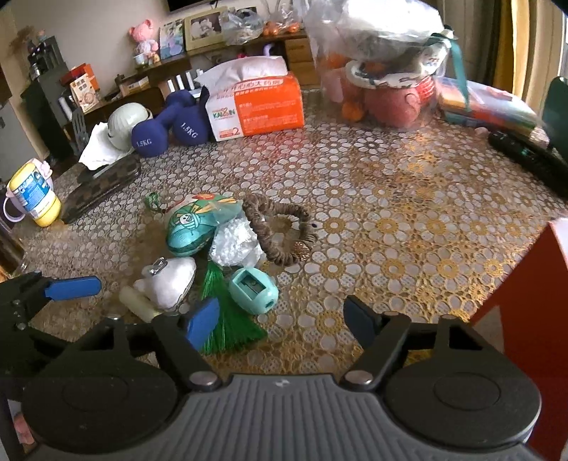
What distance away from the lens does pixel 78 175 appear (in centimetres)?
41.7

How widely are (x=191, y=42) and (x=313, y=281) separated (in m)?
1.923

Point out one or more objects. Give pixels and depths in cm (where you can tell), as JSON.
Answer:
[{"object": "brown scrunchie", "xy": [280, 231], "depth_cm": 23.7}, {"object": "pale tube", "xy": [136, 303], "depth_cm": 18.4}, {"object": "teal sachet", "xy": [188, 227], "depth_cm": 19.8}, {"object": "red box", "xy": [525, 301]}, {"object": "crumpled clear bag", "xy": [234, 245]}, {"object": "teal sharpener", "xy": [254, 291], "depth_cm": 18.4}]

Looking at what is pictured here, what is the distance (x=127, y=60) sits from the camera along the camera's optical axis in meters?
1.472

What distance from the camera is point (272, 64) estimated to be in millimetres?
306

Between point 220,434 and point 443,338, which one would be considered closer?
point 220,434

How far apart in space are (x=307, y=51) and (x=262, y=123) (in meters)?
1.192

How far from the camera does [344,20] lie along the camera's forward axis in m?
0.206

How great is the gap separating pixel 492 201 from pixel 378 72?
0.706ft

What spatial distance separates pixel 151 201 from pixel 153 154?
0.118 m

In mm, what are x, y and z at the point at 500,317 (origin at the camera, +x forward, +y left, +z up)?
(106, -124, -46)

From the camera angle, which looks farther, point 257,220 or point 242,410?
point 257,220

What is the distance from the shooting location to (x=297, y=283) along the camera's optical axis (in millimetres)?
200

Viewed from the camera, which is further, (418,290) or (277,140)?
(277,140)

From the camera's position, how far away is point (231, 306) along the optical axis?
0.189 meters

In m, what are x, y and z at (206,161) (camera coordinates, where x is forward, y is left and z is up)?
(0.335, 0.099, 0.100)

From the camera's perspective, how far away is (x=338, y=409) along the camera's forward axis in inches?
1.76

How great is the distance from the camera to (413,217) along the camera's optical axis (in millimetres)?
223
